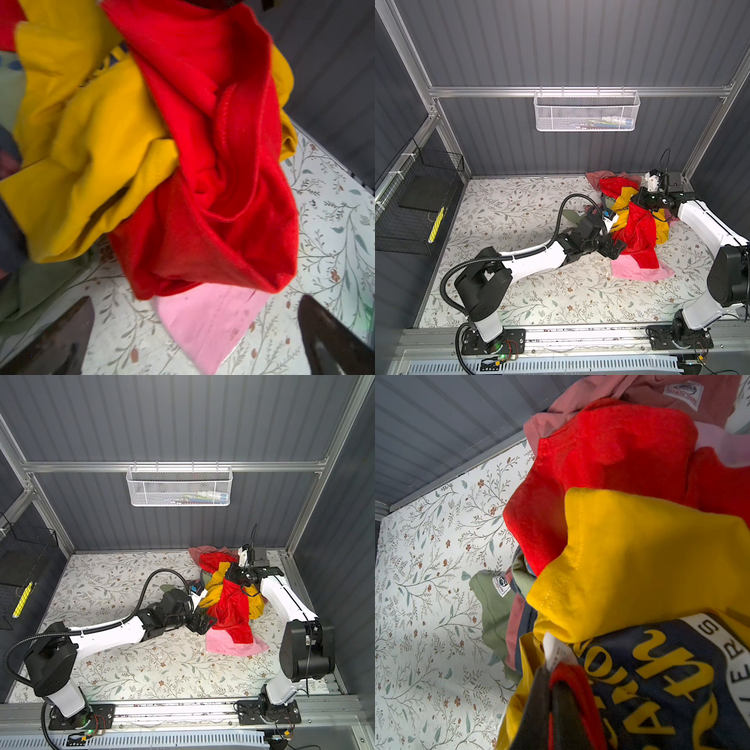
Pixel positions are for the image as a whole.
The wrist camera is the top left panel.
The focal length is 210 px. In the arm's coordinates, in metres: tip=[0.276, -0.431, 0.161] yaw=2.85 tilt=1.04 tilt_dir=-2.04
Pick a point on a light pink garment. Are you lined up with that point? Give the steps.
Light pink garment: at (207, 327)
Spot straight below the gripper: (151, 318)
Offset right in the image: about 0.059 m
Offset up in the image: about -0.008 m
Image right, in the arm's axes = (cos(yaw), sin(yaw)) = (cos(2.85), sin(2.85)) = (-0.958, 0.287)
Image up, in the arm's axes = (-sin(yaw), cos(yaw)) = (-0.287, -0.958)
Move = offset right * image right + offset up * image up = 0.059 * (-0.958, 0.287) + (-0.008) * (-0.287, -0.958) = (-0.054, 0.025) m
New position = tip + move = (0.276, -0.431) + (-0.054, 0.025) = (0.222, -0.406) m
Distance to move = sqrt((-0.054)^2 + 0.025^2) = 0.060 m
Lined up (within 0.02 m)? 0.060 >= 0.02, so no
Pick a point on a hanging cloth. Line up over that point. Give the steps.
Hanging cloth: at (219, 162)
Spot straight below the gripper: (151, 318)
Offset right in the image: about 0.014 m
Offset up in the image: about 0.072 m
Image right, in the arm's axes = (cos(yaw), sin(yaw)) = (cos(2.85), sin(2.85)) = (-0.958, 0.287)
Image up, in the arm's axes = (-sin(yaw), cos(yaw)) = (-0.287, -0.958)
Move = offset right * image right + offset up * image up = 0.014 * (-0.958, 0.287) + 0.072 * (-0.287, -0.958) = (-0.034, -0.065) m
New position = tip + move = (0.276, -0.431) + (-0.034, -0.065) = (0.242, -0.496) m
Distance to move = sqrt((-0.034)^2 + (-0.065)^2) = 0.073 m
Already lined up (within 0.02 m)? 0.073 >= 0.02, so no
